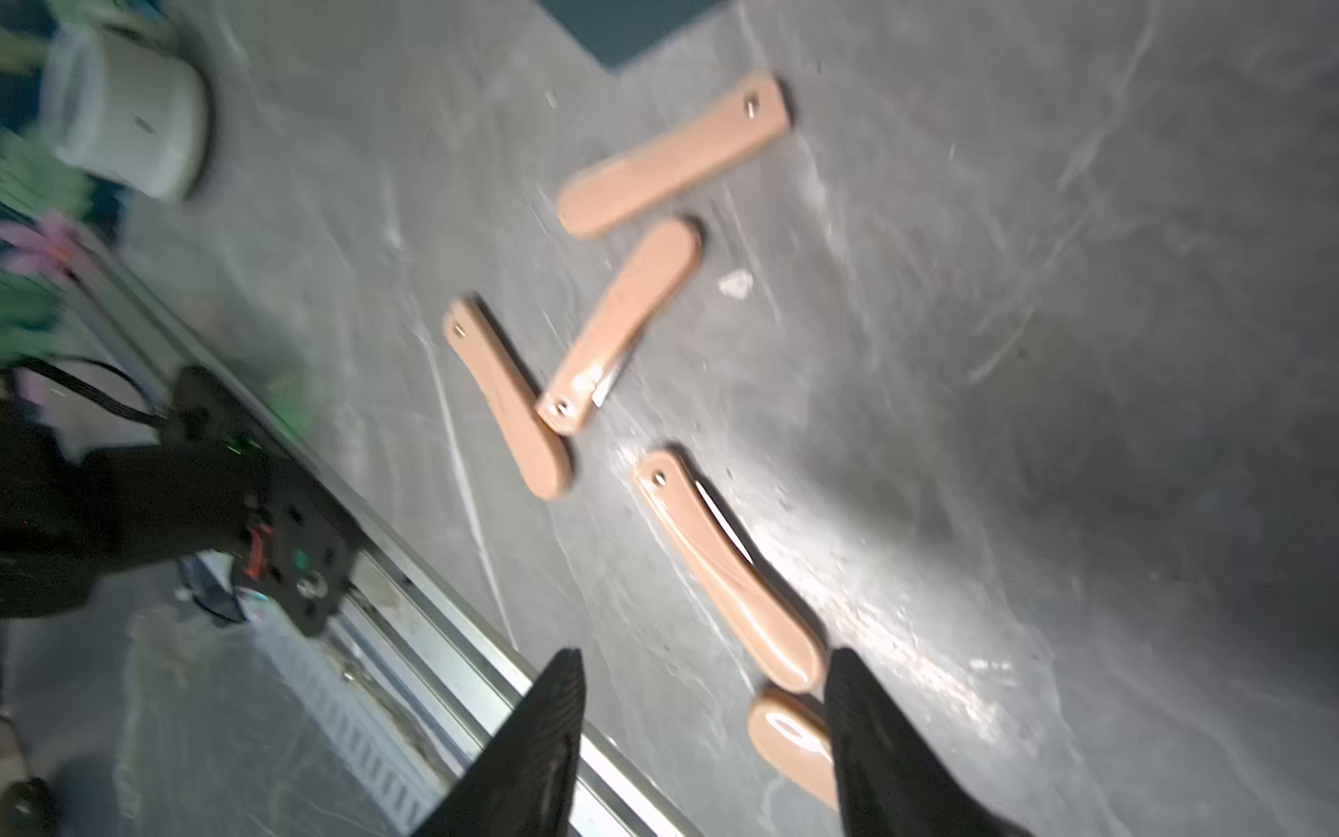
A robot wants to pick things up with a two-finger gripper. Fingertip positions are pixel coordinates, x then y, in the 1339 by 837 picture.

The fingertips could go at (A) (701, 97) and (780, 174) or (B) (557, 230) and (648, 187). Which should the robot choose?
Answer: A

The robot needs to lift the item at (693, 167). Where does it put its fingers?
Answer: [[716, 91], [732, 196]]

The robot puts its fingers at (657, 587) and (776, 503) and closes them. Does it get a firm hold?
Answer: Yes

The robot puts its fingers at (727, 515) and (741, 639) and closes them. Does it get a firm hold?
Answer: No

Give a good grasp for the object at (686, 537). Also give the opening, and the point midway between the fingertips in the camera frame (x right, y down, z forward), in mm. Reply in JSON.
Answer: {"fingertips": [[684, 593], [762, 524]], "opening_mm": 43, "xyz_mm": [12, 55, 183]}

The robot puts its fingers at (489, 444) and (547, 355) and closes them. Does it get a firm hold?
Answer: Yes

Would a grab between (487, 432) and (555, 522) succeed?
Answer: No

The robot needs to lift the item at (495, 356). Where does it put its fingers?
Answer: [[569, 330], [638, 390]]

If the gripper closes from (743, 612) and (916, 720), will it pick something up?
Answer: No

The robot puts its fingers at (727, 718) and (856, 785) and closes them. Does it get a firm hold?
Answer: Yes

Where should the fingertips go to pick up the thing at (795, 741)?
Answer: [[727, 732], [856, 741]]

